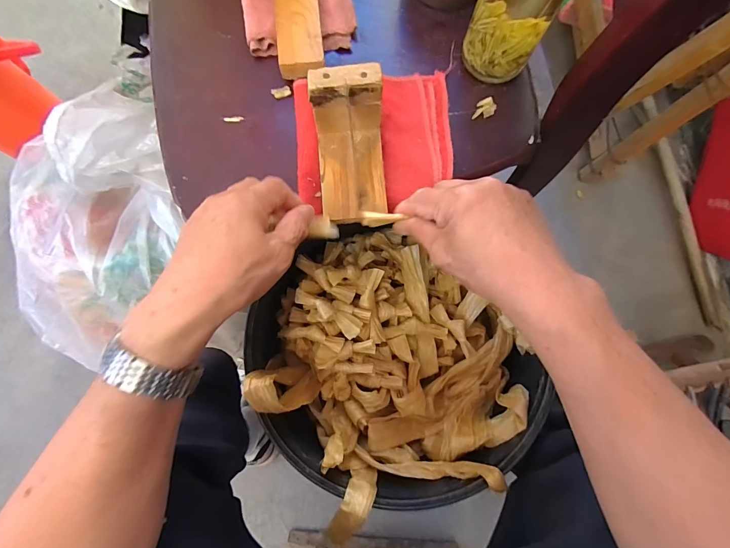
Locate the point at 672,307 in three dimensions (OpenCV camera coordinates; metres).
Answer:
(0.673, 0.074, 0.796)

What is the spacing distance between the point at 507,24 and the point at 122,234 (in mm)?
497

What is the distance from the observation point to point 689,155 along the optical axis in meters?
0.844

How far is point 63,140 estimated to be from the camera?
0.377m

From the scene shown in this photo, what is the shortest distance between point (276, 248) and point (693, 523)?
0.285 m

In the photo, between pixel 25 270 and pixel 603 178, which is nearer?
pixel 25 270

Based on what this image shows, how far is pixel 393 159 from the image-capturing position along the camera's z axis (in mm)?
358

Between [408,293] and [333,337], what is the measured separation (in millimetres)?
112

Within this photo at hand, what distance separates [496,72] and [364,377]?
361 mm

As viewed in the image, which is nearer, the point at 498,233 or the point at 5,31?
the point at 498,233

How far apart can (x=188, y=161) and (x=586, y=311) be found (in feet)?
1.218

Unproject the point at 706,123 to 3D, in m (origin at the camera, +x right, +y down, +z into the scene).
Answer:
(0.744, -0.326, 0.797)

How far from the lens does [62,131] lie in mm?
376

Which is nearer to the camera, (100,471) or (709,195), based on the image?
(100,471)

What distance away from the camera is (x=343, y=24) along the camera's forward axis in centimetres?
39.3

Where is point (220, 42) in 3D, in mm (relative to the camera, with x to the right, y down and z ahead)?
(-156, -249, 390)

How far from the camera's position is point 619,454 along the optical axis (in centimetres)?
21.3

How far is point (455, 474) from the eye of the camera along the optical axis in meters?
0.373

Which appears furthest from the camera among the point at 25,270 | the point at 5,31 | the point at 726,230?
the point at 5,31

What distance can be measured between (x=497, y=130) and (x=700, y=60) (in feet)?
1.424

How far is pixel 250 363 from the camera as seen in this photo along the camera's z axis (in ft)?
1.230

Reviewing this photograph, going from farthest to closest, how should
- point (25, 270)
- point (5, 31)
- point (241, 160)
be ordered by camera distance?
point (5, 31) > point (25, 270) > point (241, 160)

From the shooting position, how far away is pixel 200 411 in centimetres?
38.2
